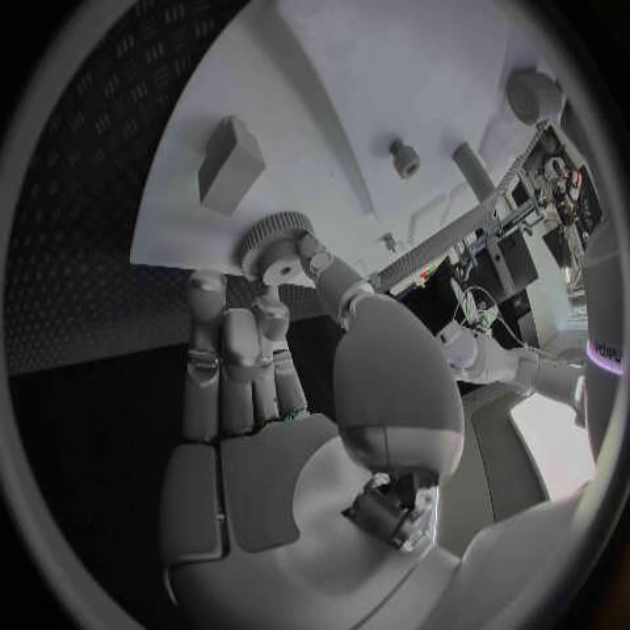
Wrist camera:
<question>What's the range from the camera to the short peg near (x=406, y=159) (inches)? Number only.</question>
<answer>2.6</answer>
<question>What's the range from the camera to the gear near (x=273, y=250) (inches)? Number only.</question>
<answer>4.3</answer>
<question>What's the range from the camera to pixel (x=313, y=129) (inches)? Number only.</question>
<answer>2.5</answer>
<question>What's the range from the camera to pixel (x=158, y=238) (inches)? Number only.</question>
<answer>2.8</answer>
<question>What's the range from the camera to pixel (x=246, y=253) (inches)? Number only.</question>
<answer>4.2</answer>
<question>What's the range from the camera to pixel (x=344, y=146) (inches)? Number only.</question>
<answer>3.1</answer>
